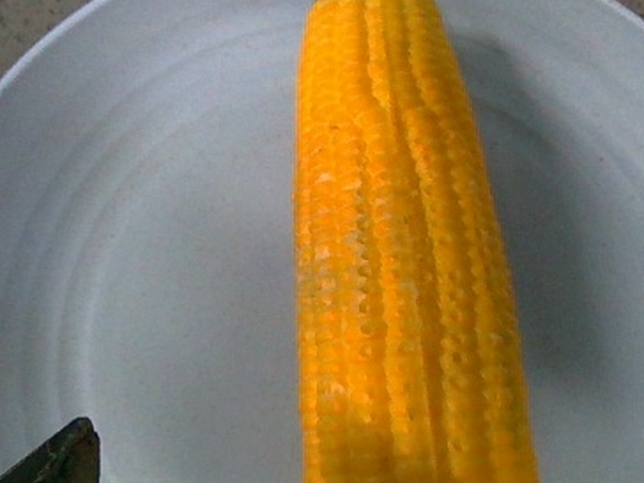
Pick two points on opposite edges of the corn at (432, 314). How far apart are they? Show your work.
Physical size: about 4.7 cm
Opposite edges: (298, 329), (514, 305)
Size in pixels = sqrt((514 - 298)^2 + (329 - 305)^2) = 217 px
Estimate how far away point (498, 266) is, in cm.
15.3
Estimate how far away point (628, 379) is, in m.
0.186
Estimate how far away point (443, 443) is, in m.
0.134
